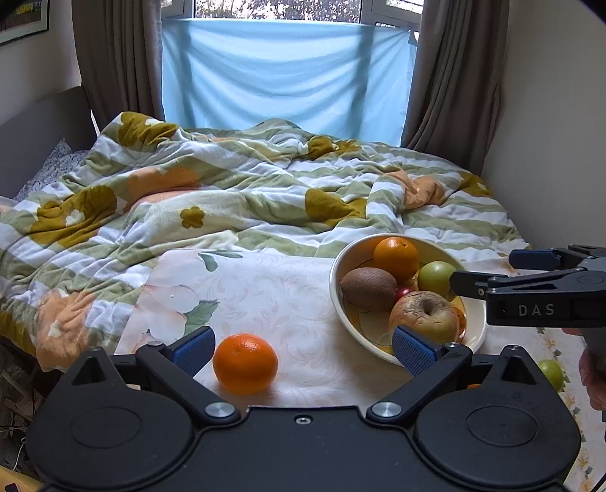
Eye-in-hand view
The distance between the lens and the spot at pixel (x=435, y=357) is 0.09 meters.
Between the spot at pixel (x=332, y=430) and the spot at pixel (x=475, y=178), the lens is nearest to the spot at pixel (x=332, y=430).
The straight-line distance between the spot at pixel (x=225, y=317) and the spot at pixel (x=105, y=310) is 0.38 meters.
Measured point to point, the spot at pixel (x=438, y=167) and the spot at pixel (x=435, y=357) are 1.19 meters apart.
